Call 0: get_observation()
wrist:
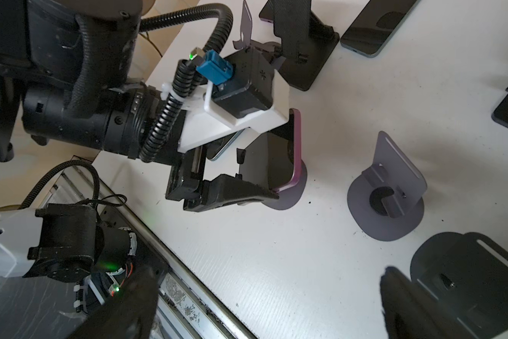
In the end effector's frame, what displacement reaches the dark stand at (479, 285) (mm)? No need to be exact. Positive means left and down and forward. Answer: [-168, 101, 71]
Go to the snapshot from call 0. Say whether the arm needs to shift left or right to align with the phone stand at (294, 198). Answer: right
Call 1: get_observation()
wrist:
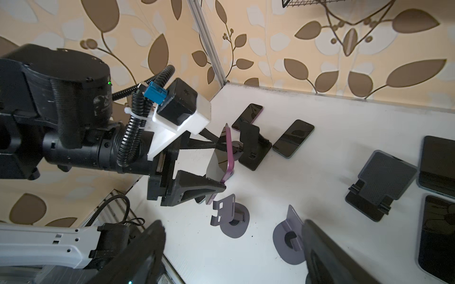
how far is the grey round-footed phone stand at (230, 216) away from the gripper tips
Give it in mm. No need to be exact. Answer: 289
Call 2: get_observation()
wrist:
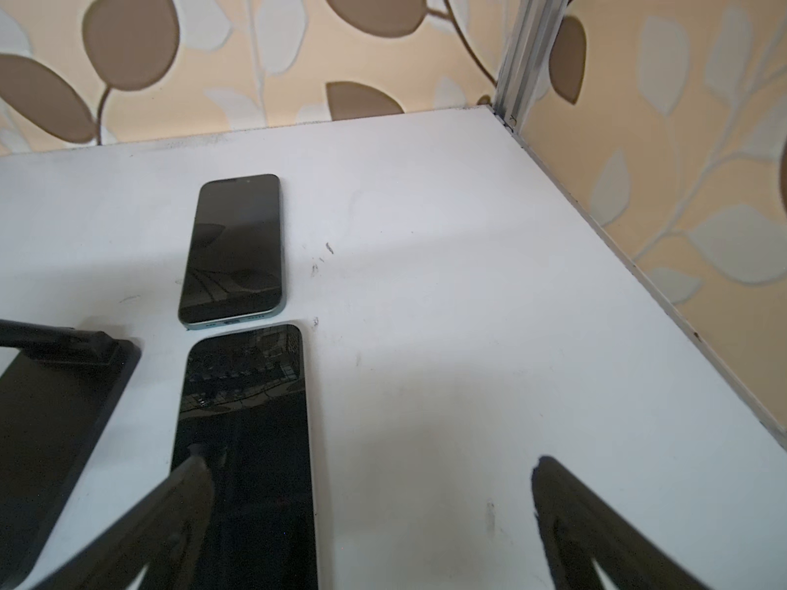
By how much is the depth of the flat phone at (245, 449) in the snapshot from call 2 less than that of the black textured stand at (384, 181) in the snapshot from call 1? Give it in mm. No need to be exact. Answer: 131
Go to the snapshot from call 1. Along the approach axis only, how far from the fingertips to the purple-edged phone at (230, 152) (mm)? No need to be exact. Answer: 147
